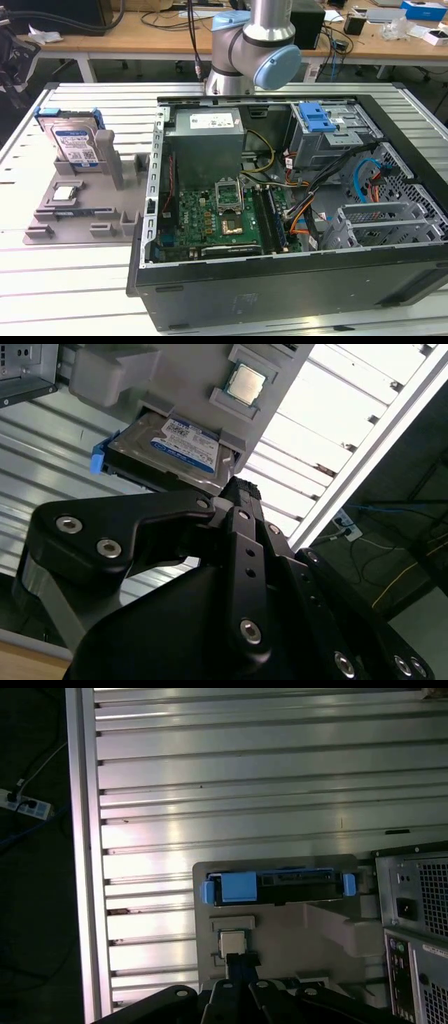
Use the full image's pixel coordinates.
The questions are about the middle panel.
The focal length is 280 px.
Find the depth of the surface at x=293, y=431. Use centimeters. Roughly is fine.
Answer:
Somewhere near 34 centimeters.
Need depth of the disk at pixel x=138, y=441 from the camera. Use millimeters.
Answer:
The depth is 223 millimeters.
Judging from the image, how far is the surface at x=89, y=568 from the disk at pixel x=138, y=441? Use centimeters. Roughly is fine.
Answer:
Estimated: 18 centimeters.
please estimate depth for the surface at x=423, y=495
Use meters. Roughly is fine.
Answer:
1.27 meters or so.
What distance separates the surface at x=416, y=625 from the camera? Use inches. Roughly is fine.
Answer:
Looks like 63 inches.
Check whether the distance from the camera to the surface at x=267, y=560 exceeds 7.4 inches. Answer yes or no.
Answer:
no
